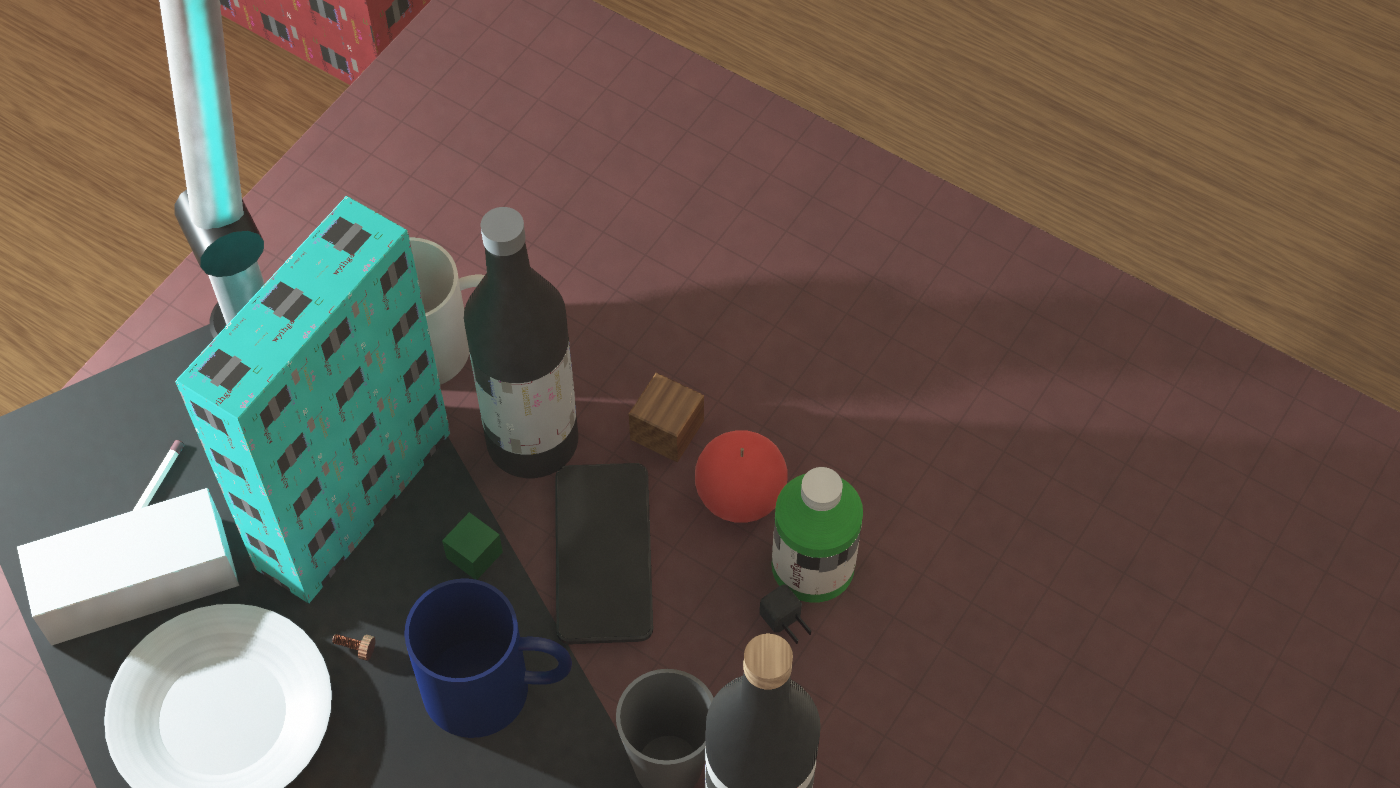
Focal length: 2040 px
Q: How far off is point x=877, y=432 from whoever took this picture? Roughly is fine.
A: 1.7 m
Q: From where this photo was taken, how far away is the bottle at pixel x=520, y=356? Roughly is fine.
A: 1.5 m
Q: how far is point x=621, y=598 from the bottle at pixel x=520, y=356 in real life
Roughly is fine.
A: 0.2 m
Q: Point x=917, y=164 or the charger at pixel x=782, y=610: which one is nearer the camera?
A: the charger at pixel x=782, y=610
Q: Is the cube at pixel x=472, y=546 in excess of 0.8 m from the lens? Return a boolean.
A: true
